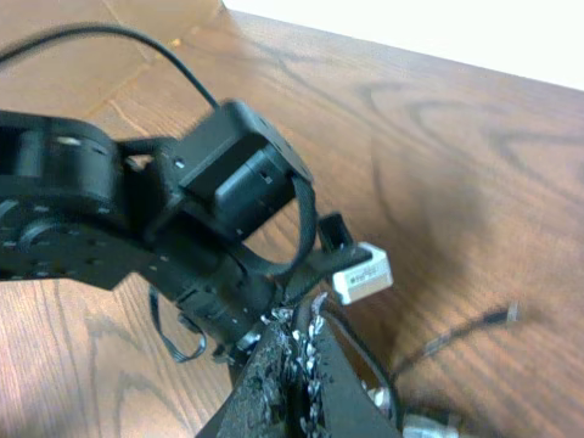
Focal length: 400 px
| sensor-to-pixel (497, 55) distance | 18in |
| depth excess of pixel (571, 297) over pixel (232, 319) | 3in |
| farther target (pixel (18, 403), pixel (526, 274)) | pixel (18, 403) |
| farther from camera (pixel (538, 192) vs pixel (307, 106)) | pixel (307, 106) |
